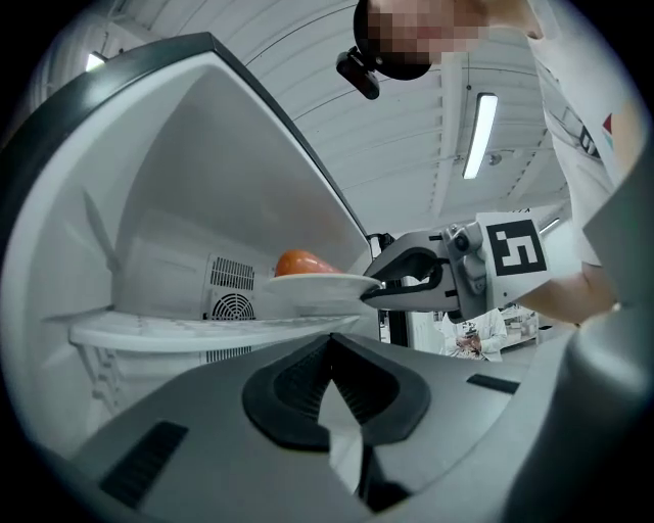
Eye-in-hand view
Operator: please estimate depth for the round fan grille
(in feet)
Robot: 0.8 ft
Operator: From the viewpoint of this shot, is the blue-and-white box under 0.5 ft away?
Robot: I don't see the blue-and-white box anywhere in the frame.
